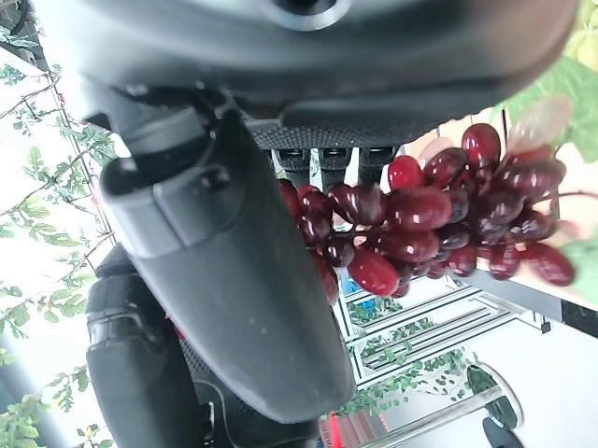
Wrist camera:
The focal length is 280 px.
From this vantage point, how far off is the surface at (x=282, y=403)? Roughly is fine. -> 8 centimetres
How much more distant than the surface at (x=285, y=251) is the surface at (x=344, y=373)? Roughly is fine. -> 2 centimetres
What's the depth of the surface at (x=260, y=367) in this frame? Roughly is fine. -> 7 centimetres
What's the straight distance from the surface at (x=282, y=403) over to the surface at (x=285, y=251)? Roughly is fine. -> 4 centimetres
Estimate the camera's range to the surface at (x=393, y=119). Roughly is fine. -> 6 centimetres
How far is the surface at (x=260, y=296) from me, looking through this camera? Roughly is fine. -> 6 centimetres
